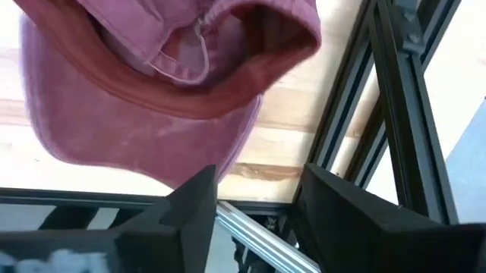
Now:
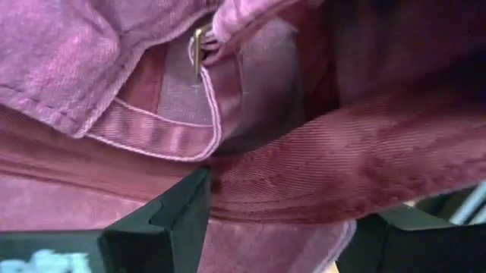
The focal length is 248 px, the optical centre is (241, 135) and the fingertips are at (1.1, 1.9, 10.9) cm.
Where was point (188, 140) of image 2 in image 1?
[191, 73]
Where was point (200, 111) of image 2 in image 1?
[197, 60]
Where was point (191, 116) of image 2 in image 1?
[192, 61]
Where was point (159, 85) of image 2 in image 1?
[178, 47]
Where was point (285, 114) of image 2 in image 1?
[238, 62]
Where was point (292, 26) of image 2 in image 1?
[240, 20]
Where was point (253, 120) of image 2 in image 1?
[223, 64]
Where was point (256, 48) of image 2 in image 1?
[224, 31]
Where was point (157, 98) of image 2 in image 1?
[178, 53]
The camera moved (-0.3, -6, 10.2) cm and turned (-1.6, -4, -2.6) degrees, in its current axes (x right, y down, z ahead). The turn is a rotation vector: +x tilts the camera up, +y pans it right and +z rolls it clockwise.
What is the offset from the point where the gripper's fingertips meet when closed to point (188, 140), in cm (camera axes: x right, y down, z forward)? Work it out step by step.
In image 1: (191, 73)
Lens distortion: small
Without the rotation = (191, 73) rotated by (1.6, 4, 2.6) degrees = (211, 65)
Shift in y = 65 - 140 = -75 px
Pixels from centre = 65 - 135 = -70 px
Depth = (focal length * move down - pixels from centre * move ahead) / shift = (248 * (-6) - (-70) * 10.2) / (-75) = (-1488 - (-714)) / (-75) = -774 / (-75) = 10.3 cm
Right of the camera = (x - centre x) * depth / focal length = (188 - 241) * 10.3 / 248 = -2.2 cm
Down from the camera = (y - centre y) * depth / focal length = (140 - 135) * 10.3 / 248 = 0.2 cm
Offset = (right, down, depth) - fingertips = (-2.2, 0.2, 10.3) - (1.1, 1.9, 10.9) = (-3.3, -1.7, -0.6) cm
Between the fingers? maybe
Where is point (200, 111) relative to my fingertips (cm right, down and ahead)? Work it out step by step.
In image 1: (197, 60)
Lens distortion: small
Without the rotation = (197, 60) rotated by (1.6, 4, 2.6) degrees = (218, 52)
Shift in y = 52 - 111 = -59 px
Pixels from centre = 52 - 135 = -83 px
Depth = (focal length * move down - pixels from centre * move ahead) / shift = (248 * (-6) - (-83) * 10.2) / (-59) = (-1488 - (-846.6)) / (-59) = -641.4 / (-59) = 10.9 cm
Right of the camera = (x - centre x) * depth / focal length = (200 - 241) * 10.9 / 248 = -1.8 cm
Down from the camera = (y - centre y) * depth / focal length = (111 - 135) * 10.9 / 248 = -1.1 cm
Offset = (right, down, depth) - fingertips = (-1.8, -1.1, 10.9) - (1.1, 1.9, 10.9) = (-2.9, -3.0, 0.0) cm
Between the fingers? no
